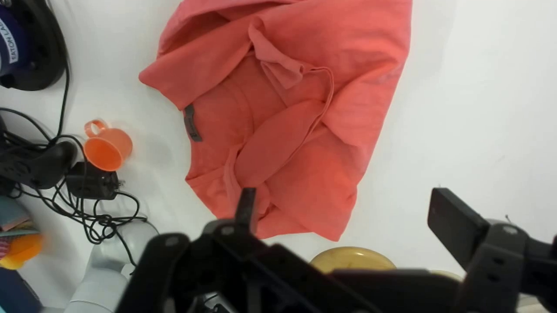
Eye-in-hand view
Determine whether the point at column 164, row 69 is positioned farther from the camera than the point at column 376, row 229. Write 1 for yes and 0 for no.
0
the point at column 176, row 32 further from lens than the point at column 33, row 91
Write 1 for yes and 0 for no.
0
Could you estimate how much farther the point at column 101, row 207 is from the camera than the rumpled salmon-pink cloth T-shirt at pixel column 286, row 126?
about 20.0 cm
Estimate how far from the lens the white bench at pixel column 482, row 109 is.
about 38.4 cm
what is distance of the point at column 22, row 34 to the camera
about 40.2 cm
Depth reading at the point at column 272, row 108?
about 41.9 cm
What distance is there between the white bench at pixel column 482, row 109 and the rumpled salmon-pink cloth T-shirt at pixel column 286, row 126?
about 23.7 cm
